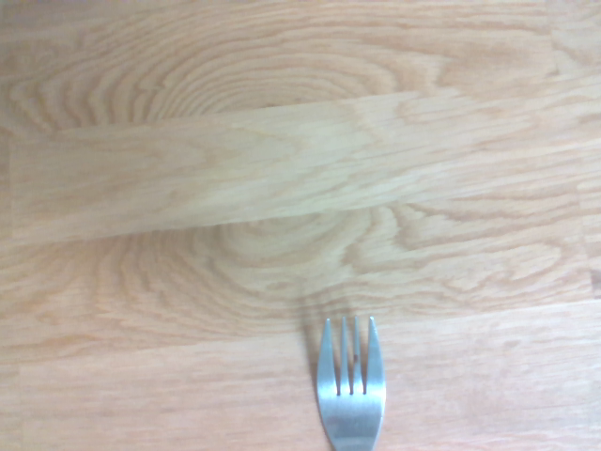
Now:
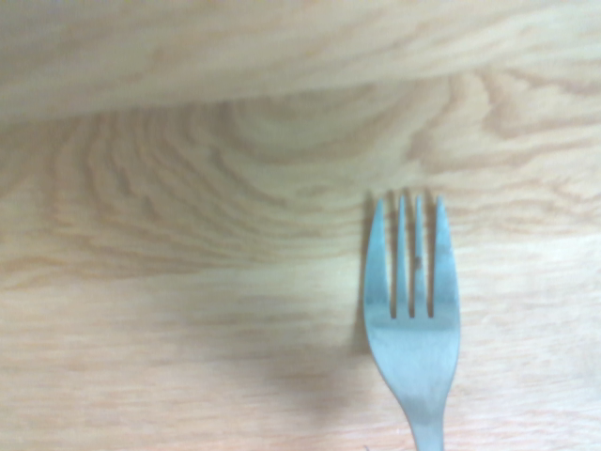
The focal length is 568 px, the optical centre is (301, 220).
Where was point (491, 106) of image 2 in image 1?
[398, 228]
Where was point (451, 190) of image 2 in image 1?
[373, 285]
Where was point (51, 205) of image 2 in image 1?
[94, 297]
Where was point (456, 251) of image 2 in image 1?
[377, 328]
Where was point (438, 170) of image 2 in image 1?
[363, 271]
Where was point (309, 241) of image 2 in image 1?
[275, 321]
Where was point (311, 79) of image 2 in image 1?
[276, 209]
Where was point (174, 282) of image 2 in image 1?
[179, 351]
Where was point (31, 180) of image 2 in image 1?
[80, 280]
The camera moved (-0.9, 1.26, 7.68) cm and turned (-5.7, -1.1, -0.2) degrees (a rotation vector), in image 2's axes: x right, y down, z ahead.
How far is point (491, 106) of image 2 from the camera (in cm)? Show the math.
Match in image 1: (398, 228)
Lens distortion: small
Without the rotation = (398, 228) rotated by (5.7, 1.1, 0.2) degrees = (410, 172)
Disparity in x = 410 − 491 = -81 px
Pixels from centre = 410 − 301 = 109 px
Depth = (focal length × move right − pixels from centre × move ahead) ÷ disparity = (568 × (-0.9) − 109 × 7.68) ÷ (-81) = (-511.2 − 837.12) ÷ (-81) = -1348.32 ÷ (-81) = 16.6 cm
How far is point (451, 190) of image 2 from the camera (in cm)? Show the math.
Match in image 1: (373, 285)
Lens distortion: small
Without the rotation = (373, 285) rotated by (5.7, 1.1, 0.2) degrees = (383, 229)
Disparity in x = 383 − 451 = -68 px
Pixels from centre = 383 − 301 = 82 px
Depth = (focal length × move right − pixels from centre × move ahead) ÷ disparity = (568 × (-0.9) − 82 × 7.68) ÷ (-68) = (-511.2 − 629.76) ÷ (-68) = -1140.96 ÷ (-68) = 16.8 cm
